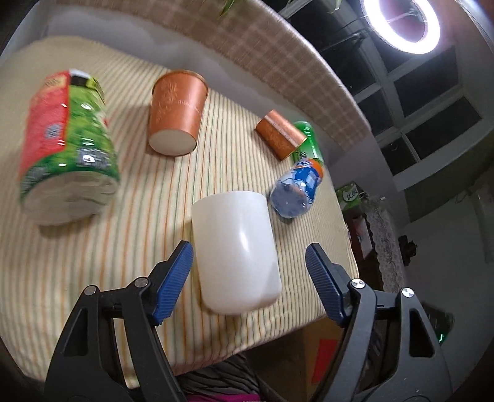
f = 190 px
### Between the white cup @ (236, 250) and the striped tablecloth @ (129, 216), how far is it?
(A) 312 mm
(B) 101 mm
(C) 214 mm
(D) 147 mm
(B) 101 mm

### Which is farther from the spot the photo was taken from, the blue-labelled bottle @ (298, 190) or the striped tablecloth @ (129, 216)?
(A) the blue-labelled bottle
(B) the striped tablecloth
(A) the blue-labelled bottle

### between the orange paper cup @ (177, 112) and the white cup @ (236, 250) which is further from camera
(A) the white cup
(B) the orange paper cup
(B) the orange paper cup

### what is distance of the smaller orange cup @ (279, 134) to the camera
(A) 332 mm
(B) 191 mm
(A) 332 mm

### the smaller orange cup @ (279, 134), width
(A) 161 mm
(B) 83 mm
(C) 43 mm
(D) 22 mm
(B) 83 mm

